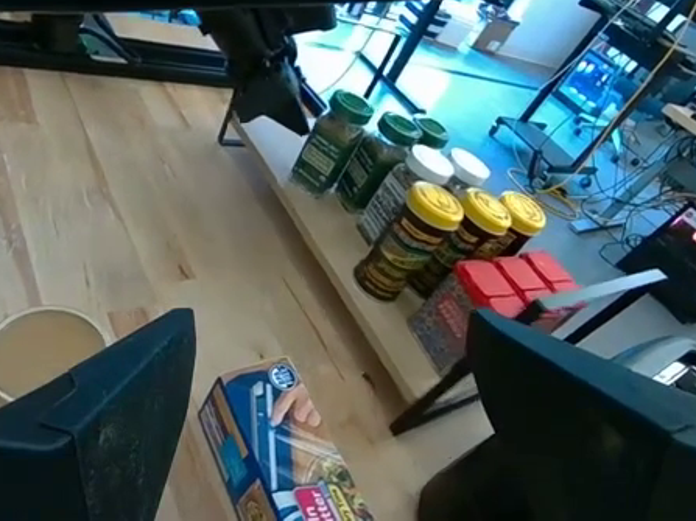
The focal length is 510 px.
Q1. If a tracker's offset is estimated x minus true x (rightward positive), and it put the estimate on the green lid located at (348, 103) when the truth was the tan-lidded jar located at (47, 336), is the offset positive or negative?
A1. positive

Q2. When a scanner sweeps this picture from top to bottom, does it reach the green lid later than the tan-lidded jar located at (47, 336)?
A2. no

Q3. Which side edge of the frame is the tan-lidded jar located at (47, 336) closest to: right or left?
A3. left

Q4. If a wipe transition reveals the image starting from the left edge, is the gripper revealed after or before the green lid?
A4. before

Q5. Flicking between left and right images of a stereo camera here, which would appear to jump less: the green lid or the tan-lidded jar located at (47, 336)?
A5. the green lid

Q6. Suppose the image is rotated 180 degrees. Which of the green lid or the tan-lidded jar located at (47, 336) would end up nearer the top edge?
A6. the tan-lidded jar

